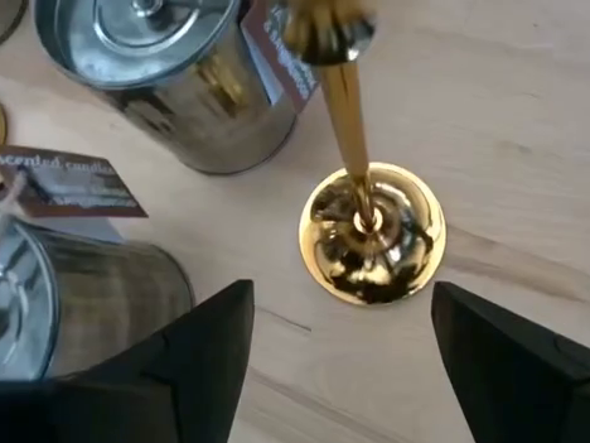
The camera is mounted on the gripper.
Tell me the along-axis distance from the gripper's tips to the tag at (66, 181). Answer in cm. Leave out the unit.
4.4
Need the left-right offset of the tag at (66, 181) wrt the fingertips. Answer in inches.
left 3.8
